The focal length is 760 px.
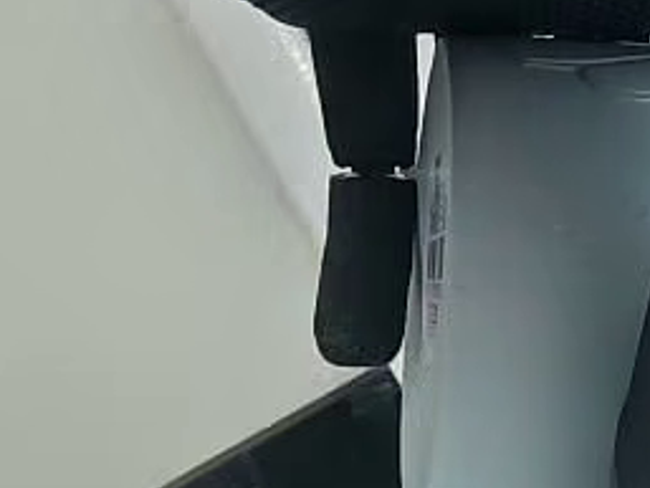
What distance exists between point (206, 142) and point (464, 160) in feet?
1.384

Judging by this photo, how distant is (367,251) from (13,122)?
43.5 centimetres

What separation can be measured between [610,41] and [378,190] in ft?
0.191

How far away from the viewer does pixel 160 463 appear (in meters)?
0.533

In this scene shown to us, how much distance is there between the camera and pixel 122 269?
521 mm

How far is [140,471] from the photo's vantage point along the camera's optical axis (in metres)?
0.537

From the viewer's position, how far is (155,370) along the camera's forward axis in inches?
20.66

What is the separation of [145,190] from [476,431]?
44.1 cm

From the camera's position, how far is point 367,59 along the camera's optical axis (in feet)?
0.406

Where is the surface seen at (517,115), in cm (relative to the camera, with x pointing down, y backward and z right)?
(-1.5, -8.5, 2.2)

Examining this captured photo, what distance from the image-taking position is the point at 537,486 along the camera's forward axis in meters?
0.089

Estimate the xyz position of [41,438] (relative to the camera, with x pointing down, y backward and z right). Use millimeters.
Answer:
(116, -550, -163)

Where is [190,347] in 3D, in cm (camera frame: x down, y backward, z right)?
(6.2, -51.7, -7.6)

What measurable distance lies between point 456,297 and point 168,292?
0.442m

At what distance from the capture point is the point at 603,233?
8.2 centimetres

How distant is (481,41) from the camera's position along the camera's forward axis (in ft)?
0.304

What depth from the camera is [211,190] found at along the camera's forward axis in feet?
1.637
